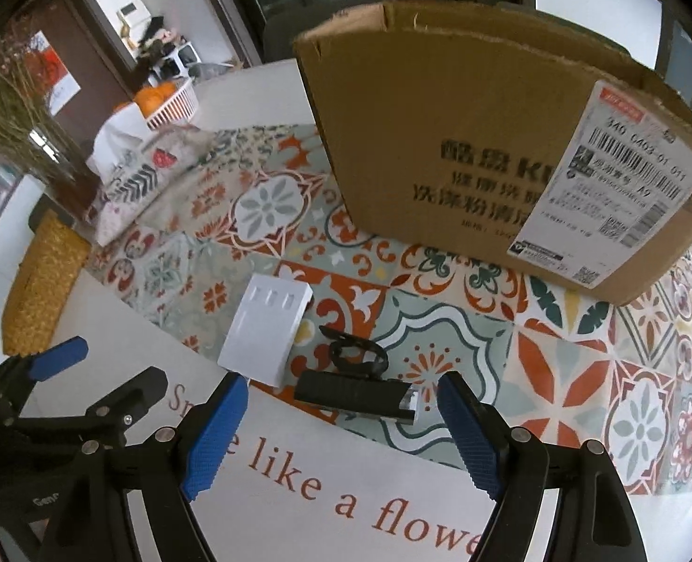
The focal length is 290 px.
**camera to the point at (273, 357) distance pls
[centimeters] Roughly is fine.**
approx. 18 centimeters

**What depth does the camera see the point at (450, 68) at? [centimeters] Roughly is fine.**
approx. 9 centimeters

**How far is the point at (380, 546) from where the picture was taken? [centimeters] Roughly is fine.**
approx. 12 centimeters

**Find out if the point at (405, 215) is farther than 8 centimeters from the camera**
yes

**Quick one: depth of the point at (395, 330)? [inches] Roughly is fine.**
approx. 7 inches

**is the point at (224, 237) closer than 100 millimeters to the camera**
no

